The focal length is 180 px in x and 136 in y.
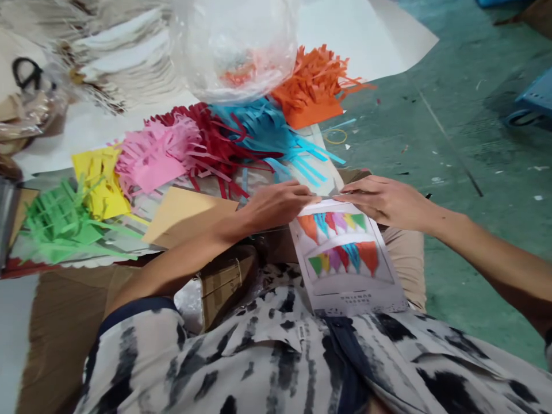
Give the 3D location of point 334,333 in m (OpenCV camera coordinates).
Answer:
(0.075, 0.218, 0.236)

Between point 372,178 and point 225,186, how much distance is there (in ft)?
0.93

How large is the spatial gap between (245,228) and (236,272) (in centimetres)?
48.4

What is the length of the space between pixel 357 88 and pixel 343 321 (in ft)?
1.83

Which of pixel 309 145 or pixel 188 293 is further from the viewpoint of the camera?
pixel 188 293

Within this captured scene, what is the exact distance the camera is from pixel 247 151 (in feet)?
1.26

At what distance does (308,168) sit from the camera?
378 millimetres

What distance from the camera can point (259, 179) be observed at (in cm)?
39.7

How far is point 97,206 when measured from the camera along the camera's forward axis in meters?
0.42

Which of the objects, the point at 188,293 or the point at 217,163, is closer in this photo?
the point at 217,163

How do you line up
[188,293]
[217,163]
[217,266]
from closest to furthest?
[217,163] < [217,266] < [188,293]

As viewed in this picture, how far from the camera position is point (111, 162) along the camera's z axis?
0.41 meters

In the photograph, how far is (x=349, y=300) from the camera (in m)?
0.30

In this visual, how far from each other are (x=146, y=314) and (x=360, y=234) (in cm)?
33.6

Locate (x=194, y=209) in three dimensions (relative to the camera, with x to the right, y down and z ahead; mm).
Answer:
(-178, 9, 388)

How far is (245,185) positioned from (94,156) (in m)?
0.40

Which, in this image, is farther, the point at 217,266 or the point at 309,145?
the point at 217,266

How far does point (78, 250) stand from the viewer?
0.39m

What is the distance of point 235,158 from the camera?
384 mm

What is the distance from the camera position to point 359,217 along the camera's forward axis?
0.32 meters

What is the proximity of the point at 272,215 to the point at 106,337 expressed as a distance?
0.27m

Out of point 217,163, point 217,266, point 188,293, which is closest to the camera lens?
point 217,163

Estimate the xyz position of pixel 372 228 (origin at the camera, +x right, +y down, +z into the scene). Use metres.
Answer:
(0.166, 0.049, 0.318)
